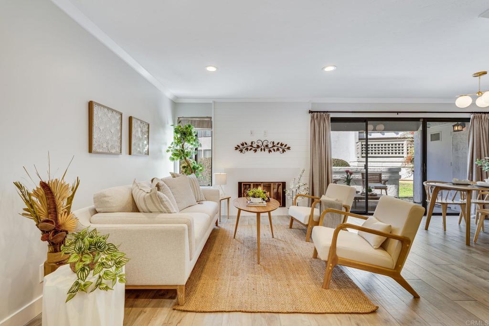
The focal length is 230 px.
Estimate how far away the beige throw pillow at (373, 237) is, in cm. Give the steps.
Endpoints: (390, 224), (372, 246)
Physical span ≈ 26.2 cm
Span in the image = √((390 - 372)² + (246 - 224)²) = 28 px
Distance = focal length · physical span / span in the image = 230 · 26.2 / 28 = 215.2 cm
